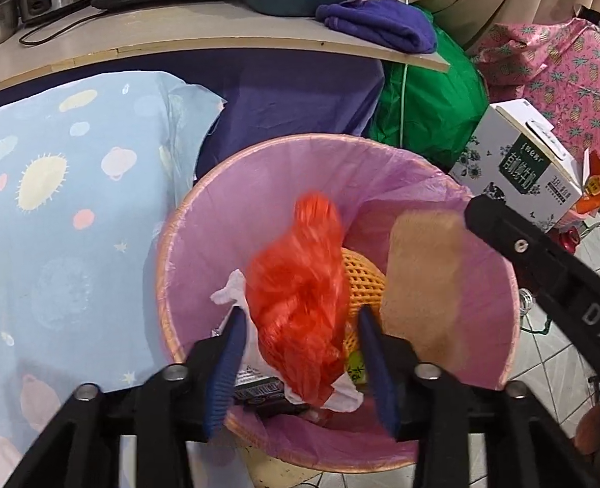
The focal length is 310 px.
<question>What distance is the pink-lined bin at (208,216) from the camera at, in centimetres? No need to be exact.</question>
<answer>21 centimetres</answer>
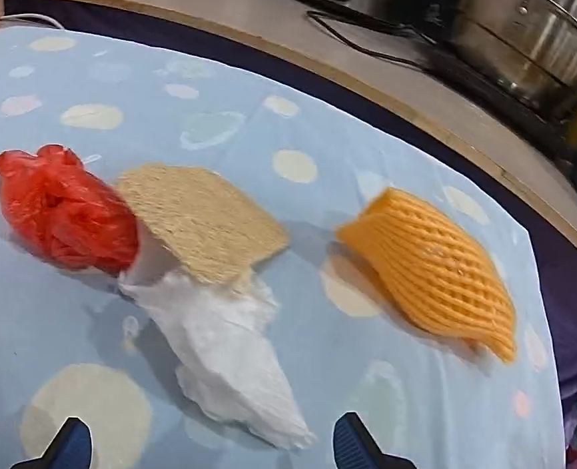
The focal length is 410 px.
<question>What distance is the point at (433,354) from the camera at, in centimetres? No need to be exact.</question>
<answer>22 centimetres</answer>
